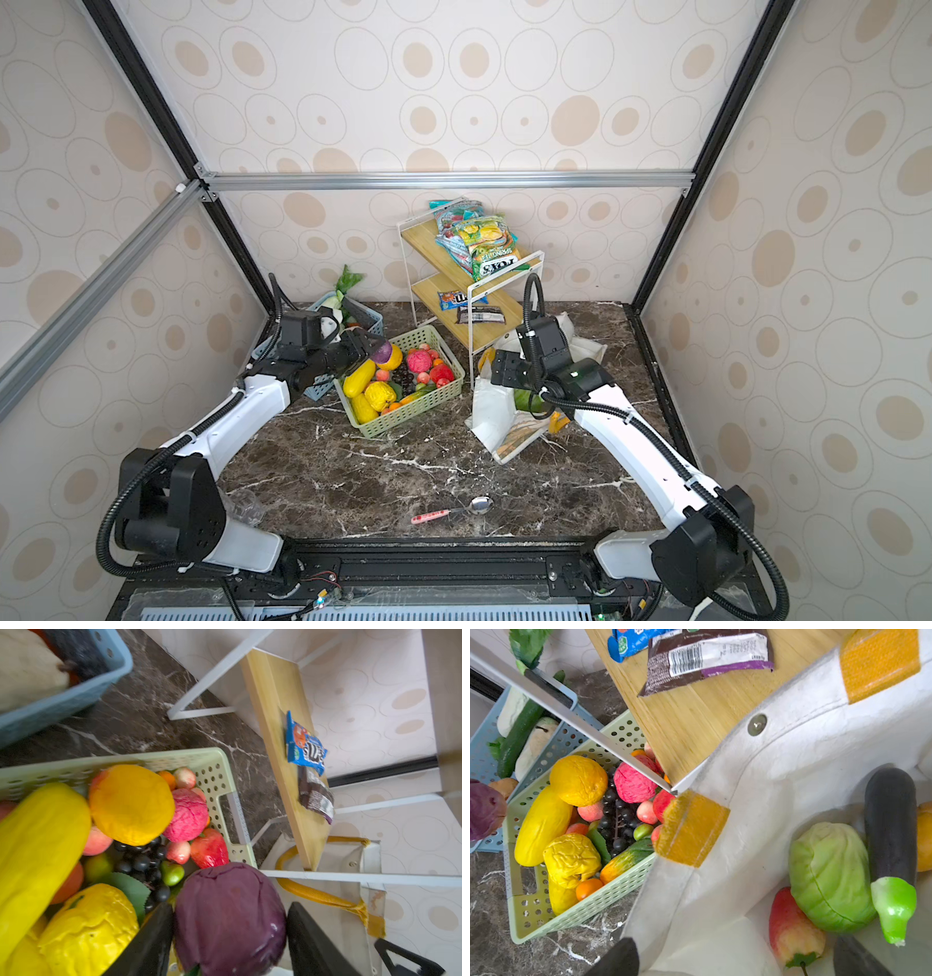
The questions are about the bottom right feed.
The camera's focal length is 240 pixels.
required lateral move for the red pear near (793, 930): right
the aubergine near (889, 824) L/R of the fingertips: right
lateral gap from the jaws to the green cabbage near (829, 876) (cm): right: 8
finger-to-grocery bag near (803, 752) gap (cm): 13
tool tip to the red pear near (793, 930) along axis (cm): 10
